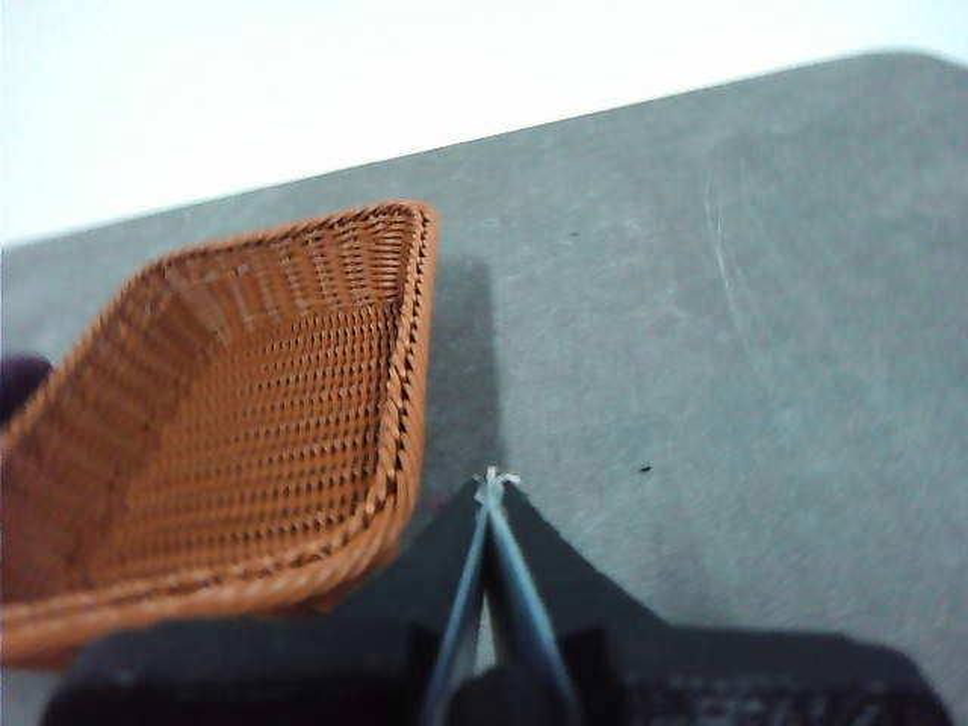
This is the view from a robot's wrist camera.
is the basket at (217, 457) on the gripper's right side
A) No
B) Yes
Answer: A
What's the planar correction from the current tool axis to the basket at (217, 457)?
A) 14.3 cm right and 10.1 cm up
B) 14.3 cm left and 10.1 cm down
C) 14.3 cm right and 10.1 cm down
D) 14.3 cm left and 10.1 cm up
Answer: B
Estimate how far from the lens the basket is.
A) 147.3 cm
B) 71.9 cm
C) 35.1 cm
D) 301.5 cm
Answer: C
